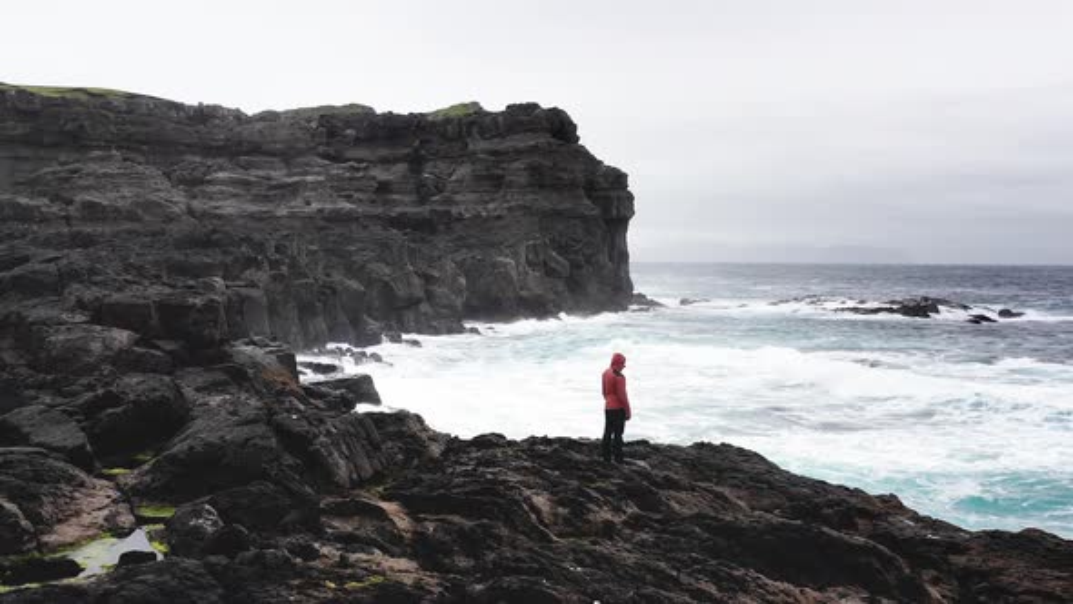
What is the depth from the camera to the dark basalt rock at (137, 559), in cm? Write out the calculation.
Opposite edges: (117, 560), (157, 555)
True size parallel to the image plane ~ 40.2 cm
Size in pixels = sqrt((157 - 117)**2 + (560 - 555)**2) = 40 px
Focal length ~ 800 px
Depth = focal length * true size / size in pixels = 800 * 40.2 / 40 = 804.0 cm
